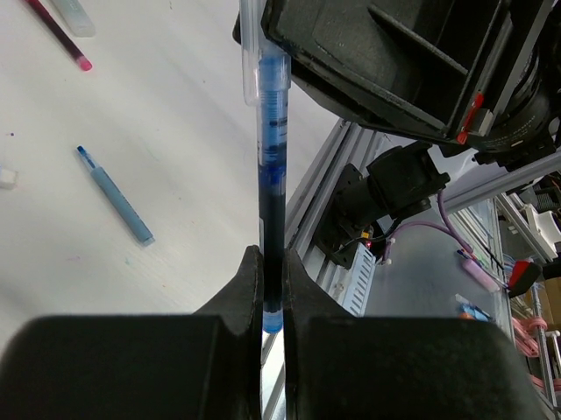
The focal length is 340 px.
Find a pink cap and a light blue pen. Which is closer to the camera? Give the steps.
Pink cap: pixel (84, 63), depth ≈ 33.1 cm
Light blue pen: pixel (125, 210), depth ≈ 29.7 cm
Comparison: 29.7 < 33.1
Closer to the camera: light blue pen
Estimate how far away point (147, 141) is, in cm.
34.9
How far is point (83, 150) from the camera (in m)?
0.296
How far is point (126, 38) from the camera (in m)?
0.387
